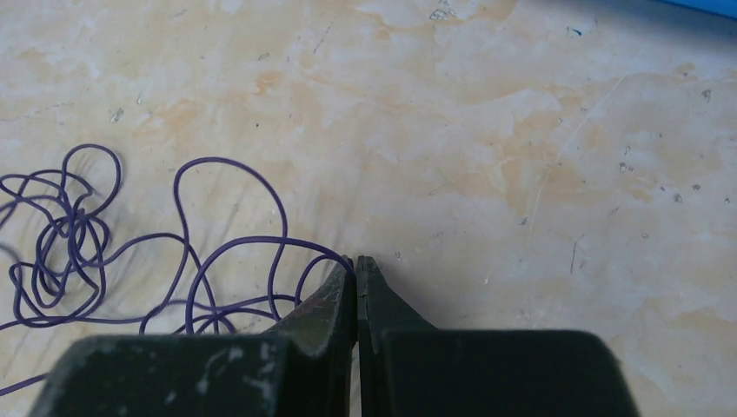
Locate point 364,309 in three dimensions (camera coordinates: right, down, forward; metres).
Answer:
(-0.001, 0.025, 0.094)

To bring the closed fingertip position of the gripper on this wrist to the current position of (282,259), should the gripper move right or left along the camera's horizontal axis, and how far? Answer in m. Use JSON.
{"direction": "left", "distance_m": 0.033}

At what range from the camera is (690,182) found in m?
0.136

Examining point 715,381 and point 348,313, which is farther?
point 715,381

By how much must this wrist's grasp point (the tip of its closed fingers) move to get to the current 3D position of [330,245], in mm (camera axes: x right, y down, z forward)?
(-12, -6, 10)

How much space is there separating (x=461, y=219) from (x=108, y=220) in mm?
169

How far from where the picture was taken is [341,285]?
0.107 metres

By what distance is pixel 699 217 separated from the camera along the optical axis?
0.133 meters

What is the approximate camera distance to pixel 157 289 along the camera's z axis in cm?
17.0

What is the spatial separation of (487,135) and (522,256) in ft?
0.168

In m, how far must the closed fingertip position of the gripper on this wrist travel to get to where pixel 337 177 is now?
0.039

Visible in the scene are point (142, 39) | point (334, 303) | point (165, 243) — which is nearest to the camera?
point (334, 303)

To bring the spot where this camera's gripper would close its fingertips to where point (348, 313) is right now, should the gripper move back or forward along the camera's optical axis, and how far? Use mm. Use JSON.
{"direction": "back", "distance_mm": 53}

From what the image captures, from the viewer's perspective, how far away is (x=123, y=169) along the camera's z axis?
0.188m

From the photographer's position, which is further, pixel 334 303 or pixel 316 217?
pixel 316 217

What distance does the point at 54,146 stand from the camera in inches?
7.90

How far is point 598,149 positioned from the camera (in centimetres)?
14.5

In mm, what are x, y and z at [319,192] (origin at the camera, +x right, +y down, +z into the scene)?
(-22, -8, 165)

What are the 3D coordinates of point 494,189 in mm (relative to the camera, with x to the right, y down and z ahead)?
(50, -9, 150)

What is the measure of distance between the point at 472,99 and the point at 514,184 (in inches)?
1.61

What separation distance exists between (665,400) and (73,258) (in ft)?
0.824

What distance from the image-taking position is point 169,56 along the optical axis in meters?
0.198

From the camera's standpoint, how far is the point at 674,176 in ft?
0.451

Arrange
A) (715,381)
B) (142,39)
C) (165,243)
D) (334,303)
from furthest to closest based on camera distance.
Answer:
(142,39) → (165,243) → (715,381) → (334,303)

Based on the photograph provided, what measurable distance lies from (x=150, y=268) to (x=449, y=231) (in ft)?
0.450

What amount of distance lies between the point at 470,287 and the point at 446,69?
0.094 m

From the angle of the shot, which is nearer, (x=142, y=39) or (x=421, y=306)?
(x=421, y=306)
